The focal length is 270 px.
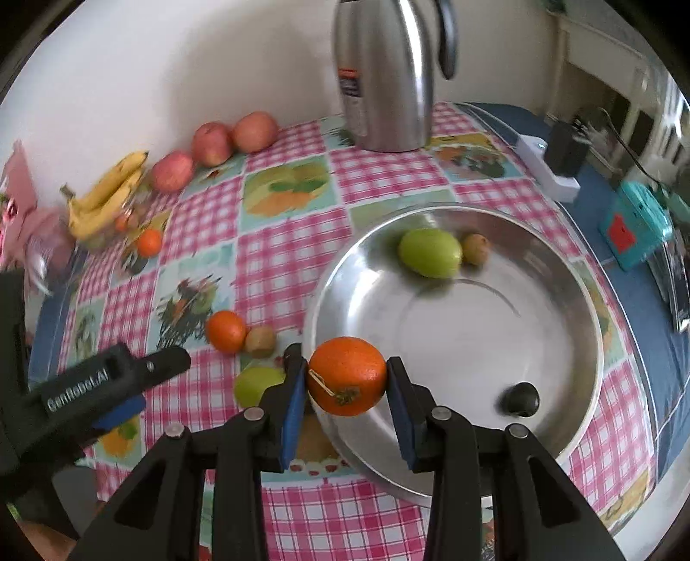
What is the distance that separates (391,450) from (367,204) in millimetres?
224

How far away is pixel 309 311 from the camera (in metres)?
0.180

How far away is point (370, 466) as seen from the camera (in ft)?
0.427

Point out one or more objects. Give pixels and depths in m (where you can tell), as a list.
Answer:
- steel bowl (578, 423)
- dark fruit (522, 399): 0.141 m
- small brown fruit (475, 248): 0.198 m
- green fruit (429, 253): 0.191 m

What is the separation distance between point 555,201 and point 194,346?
43.3 centimetres

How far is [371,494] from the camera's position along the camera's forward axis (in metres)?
0.144

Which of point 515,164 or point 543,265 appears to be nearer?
point 543,265

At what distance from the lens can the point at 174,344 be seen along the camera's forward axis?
0.729ft

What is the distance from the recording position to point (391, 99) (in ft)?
0.786

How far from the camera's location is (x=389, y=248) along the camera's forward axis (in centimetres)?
21.4

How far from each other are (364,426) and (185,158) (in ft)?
1.460

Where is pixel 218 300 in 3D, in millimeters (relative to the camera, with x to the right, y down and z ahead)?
(-122, 4, 236)

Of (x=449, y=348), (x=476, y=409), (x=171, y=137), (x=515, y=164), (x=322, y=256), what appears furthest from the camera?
(x=171, y=137)

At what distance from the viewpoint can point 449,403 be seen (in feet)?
0.544

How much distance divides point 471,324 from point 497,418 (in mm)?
76

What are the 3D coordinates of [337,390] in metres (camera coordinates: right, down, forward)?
(-0.003, 0.037, 0.101)

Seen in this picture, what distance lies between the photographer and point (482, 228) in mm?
204

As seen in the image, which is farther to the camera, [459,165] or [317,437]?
[459,165]
